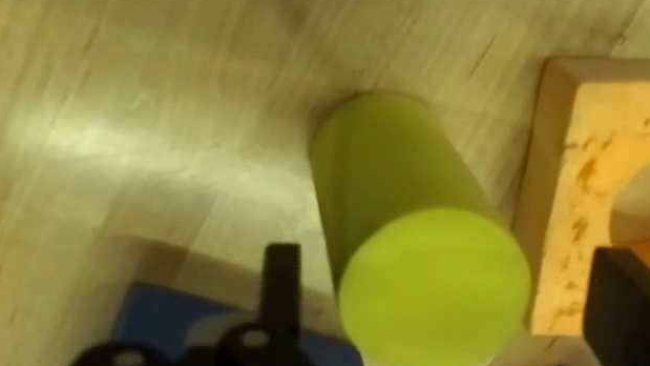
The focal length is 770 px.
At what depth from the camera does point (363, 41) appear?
0.662 ft

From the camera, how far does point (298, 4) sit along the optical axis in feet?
0.64

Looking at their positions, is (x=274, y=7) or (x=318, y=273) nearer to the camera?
(x=274, y=7)

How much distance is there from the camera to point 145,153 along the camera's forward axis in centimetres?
20.9

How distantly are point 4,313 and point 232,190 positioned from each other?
78 millimetres

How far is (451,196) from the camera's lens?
0.483 feet

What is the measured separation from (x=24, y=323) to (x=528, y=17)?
16.8cm

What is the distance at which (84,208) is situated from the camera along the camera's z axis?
21.4 cm

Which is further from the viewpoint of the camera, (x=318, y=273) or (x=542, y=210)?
(x=318, y=273)

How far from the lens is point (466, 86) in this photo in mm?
210

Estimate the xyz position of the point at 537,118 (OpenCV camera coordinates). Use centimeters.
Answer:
(5.8, -1.8, 21.1)

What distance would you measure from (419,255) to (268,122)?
0.257 feet

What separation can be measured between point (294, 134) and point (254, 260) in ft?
0.14

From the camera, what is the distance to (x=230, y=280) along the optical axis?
0.747 feet

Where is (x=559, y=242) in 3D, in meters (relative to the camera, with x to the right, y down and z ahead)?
(0.062, 0.016, 0.206)

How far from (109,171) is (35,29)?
4.2 centimetres

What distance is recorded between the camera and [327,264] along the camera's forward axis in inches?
9.03

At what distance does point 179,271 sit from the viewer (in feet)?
0.74

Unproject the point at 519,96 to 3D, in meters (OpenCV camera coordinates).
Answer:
(0.053, -0.024, 0.212)

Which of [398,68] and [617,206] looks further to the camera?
[617,206]

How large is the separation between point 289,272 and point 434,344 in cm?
3.2
